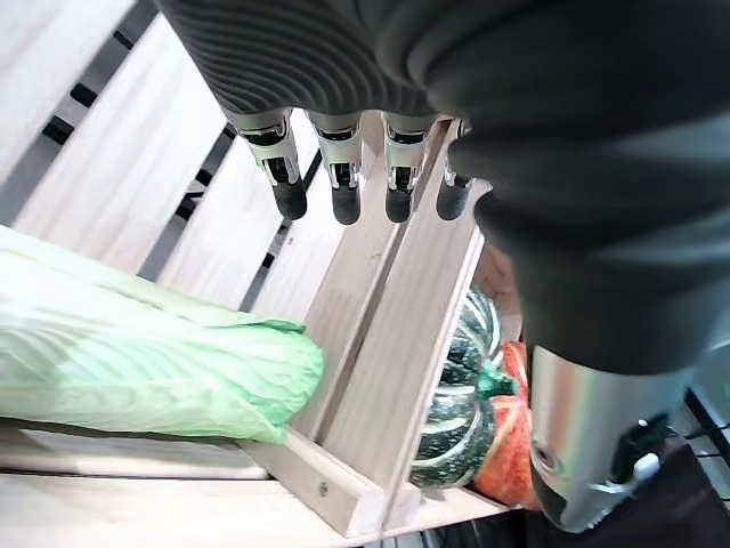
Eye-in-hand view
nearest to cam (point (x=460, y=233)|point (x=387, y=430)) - Point (x=387, y=430).
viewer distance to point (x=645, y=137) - 0.041 meters.
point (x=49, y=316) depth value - 0.136 meters.
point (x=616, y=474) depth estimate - 0.063 meters.
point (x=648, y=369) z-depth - 0.052 meters.
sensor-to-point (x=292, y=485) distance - 0.224 meters.
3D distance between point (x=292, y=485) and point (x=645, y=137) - 0.242 meters.
